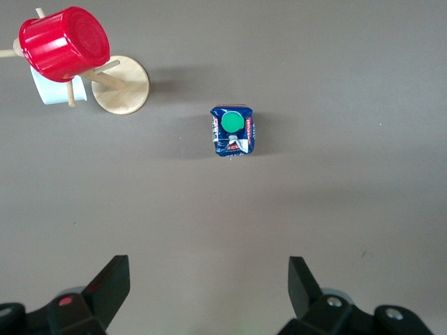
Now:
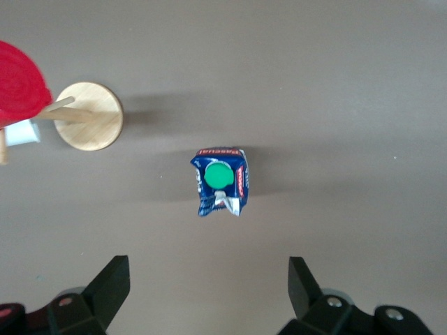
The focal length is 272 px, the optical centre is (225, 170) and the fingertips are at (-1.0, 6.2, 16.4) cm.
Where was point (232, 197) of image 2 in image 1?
[243, 139]
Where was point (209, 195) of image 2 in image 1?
[225, 138]
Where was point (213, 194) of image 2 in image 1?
[227, 137]
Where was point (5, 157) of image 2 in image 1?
[73, 101]
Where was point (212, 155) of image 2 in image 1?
[227, 107]
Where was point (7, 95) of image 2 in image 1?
[88, 47]
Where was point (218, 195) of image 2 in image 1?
[231, 137]
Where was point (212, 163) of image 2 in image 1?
[227, 112]
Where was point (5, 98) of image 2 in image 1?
[86, 50]
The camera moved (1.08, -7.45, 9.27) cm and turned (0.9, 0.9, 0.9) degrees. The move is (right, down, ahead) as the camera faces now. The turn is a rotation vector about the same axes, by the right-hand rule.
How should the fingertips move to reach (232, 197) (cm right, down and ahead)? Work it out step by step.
Match in image 1: (243, 139)
Lens distortion: small
Without the rotation = (243, 139) rotated by (-0.9, -0.9, -0.9) degrees = (238, 143)
Shift in y = 143 - 197 = -54 px
Pixels from centre = 143 - 170 = -27 px
Depth = (focal length * move down - pixels from centre * move ahead) / shift = (272 * (-7.45) - (-27) * 9.27) / (-54) = (-2026.4 - (-250.29)) / (-54) = -1776.11 / (-54) = 32.9 cm
Right of the camera = (x - centre x) * depth / focal length = (232 - 225) * 32.9 / 272 = 0.8 cm
Down from the camera = (y - centre y) * depth / focal length = (197 - 170) * 32.9 / 272 = 3.3 cm
Offset = (right, down, depth) - fingertips = (0.8, 3.3, 32.9) - (-1.0, 6.2, 16.4) = (1.8, -2.9, 16.5) cm
Would closing now pinch that exact spot? no
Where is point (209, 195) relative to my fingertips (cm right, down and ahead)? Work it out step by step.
Match in image 1: (225, 138)
Lens distortion: small
Without the rotation = (225, 138) rotated by (-0.9, -0.9, -0.9) degrees = (220, 142)
Shift in y = 142 - 195 = -53 px
Pixels from centre = 142 - 170 = -28 px
Depth = (focal length * move down - pixels from centre * move ahead) / shift = (272 * (-7.45) - (-28) * 9.27) / (-53) = (-2026.4 - (-259.56)) / (-53) = -1766.84 / (-53) = 33.3 cm
Right of the camera = (x - centre x) * depth / focal length = (209 - 225) * 33.3 / 272 = -2.0 cm
Down from the camera = (y - centre y) * depth / focal length = (195 - 170) * 33.3 / 272 = 3.1 cm
Offset = (right, down, depth) - fingertips = (-2.0, 3.1, 33.3) - (-1.0, 6.2, 16.4) = (-1.0, -3.1, 16.9) cm
Would closing now pinch that exact spot? no
